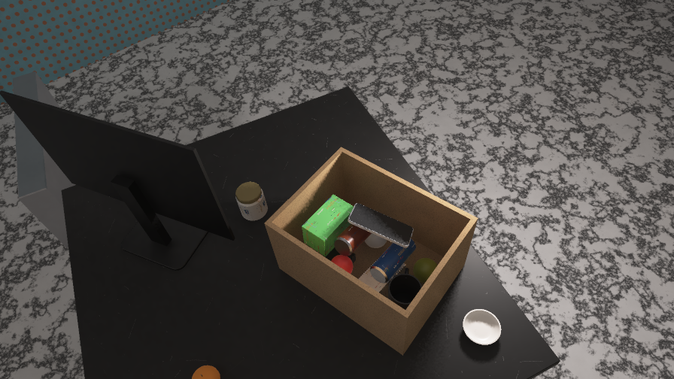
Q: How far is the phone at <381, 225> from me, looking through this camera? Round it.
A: 1.15 metres.
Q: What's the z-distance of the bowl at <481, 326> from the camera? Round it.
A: 1.16 metres.
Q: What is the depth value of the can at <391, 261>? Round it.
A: 1.15 metres.
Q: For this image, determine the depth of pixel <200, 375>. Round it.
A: 1.08 metres.
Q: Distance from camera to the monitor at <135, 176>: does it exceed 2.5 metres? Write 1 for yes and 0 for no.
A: 0
